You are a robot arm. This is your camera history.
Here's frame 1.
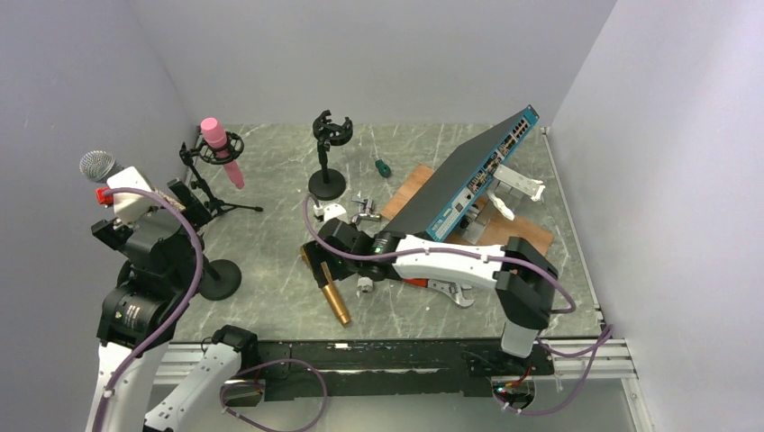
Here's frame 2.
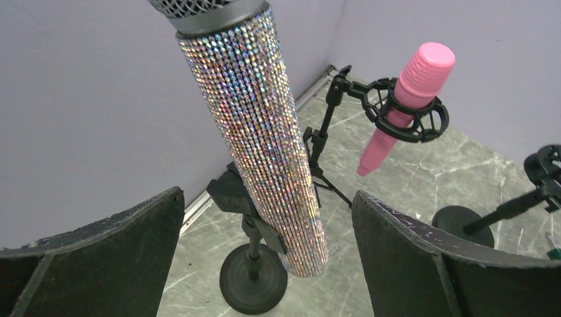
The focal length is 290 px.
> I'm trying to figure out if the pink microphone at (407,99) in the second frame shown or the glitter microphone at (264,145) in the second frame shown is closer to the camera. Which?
the glitter microphone
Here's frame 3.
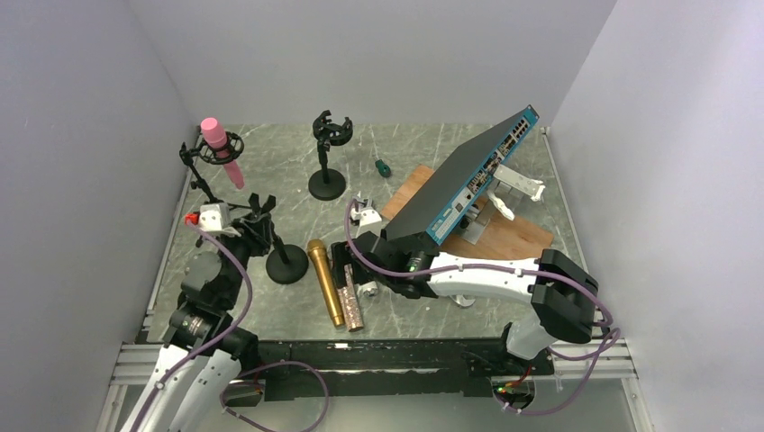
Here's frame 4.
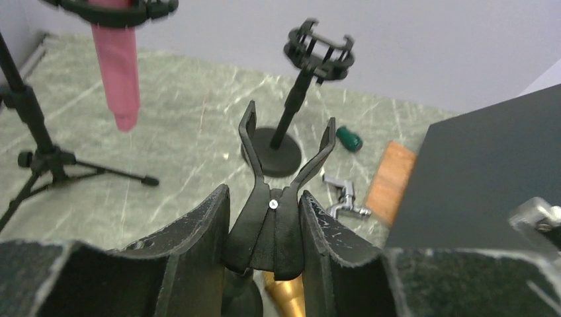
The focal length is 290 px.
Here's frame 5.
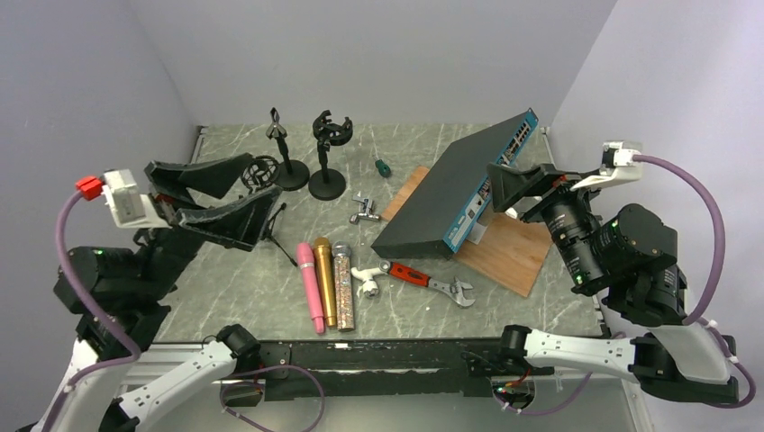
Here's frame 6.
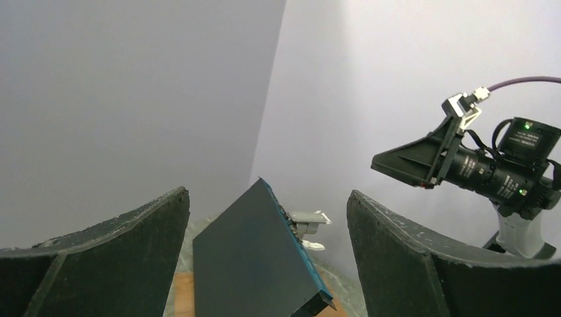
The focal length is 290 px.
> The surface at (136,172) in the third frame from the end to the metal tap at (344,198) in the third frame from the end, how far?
around 12.8 inches
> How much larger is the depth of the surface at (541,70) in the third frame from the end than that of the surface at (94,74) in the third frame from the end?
around 9.7 inches
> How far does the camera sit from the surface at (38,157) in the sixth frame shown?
around 23.5 inches
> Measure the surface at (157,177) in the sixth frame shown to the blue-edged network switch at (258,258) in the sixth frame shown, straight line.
around 16.5 inches
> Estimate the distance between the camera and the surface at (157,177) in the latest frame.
around 33.3 inches
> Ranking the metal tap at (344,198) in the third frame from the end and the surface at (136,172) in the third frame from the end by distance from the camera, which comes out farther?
the metal tap at (344,198) in the third frame from the end
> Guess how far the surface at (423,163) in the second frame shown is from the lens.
around 24.3 inches
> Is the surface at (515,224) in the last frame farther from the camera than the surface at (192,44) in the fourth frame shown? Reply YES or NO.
NO
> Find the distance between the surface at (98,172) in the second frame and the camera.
around 12.9 inches
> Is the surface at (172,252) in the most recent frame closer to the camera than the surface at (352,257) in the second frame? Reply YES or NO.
YES
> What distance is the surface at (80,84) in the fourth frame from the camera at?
around 19.1 inches
